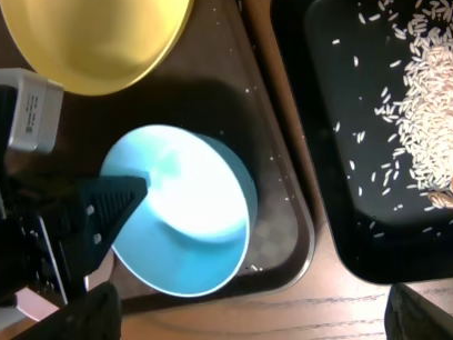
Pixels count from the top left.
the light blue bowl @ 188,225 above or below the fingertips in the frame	above
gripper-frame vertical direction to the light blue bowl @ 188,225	down
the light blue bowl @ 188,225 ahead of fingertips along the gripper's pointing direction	17.2 centimeters
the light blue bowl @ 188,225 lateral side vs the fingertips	left
